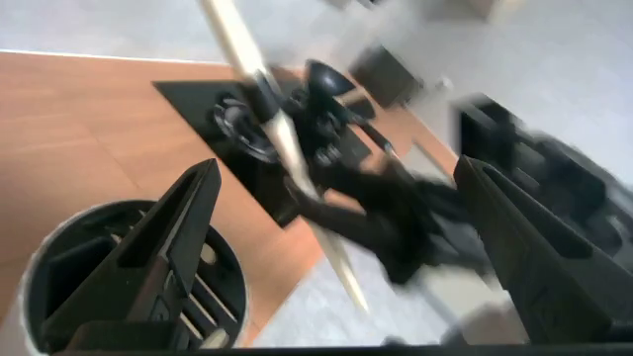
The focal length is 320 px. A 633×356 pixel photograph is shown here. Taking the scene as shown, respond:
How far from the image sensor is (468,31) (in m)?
1.842

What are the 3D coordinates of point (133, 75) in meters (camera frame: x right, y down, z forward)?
(-0.375, -0.221, 0.660)

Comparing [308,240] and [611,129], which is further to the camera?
[611,129]

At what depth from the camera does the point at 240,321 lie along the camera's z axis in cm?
24.4

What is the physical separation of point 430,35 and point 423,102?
0.397m

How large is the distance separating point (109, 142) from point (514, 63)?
203.9 centimetres

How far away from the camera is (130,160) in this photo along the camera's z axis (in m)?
0.519

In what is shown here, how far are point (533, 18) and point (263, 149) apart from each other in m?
1.784

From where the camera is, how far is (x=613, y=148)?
166.7 centimetres

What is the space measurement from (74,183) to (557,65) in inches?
86.03

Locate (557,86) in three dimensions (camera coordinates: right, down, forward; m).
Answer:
(1.338, -0.531, 1.755)

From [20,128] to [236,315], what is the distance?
42.1 cm

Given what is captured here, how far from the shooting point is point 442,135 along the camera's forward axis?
2.063 m

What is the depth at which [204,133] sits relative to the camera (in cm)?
69.5

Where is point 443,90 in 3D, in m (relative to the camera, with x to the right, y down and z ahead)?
(0.798, -0.573, 1.992)

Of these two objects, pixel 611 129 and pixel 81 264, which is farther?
pixel 611 129

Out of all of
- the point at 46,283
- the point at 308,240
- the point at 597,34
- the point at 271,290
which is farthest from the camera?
the point at 597,34

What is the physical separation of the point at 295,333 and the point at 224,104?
106.7 cm

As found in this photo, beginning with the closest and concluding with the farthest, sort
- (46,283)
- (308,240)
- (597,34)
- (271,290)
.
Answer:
(46,283) < (271,290) < (308,240) < (597,34)

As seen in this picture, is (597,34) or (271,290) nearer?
(271,290)

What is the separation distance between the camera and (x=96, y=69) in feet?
1.965

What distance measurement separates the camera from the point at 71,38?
1.865 ft

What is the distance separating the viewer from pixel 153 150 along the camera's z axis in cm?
56.9
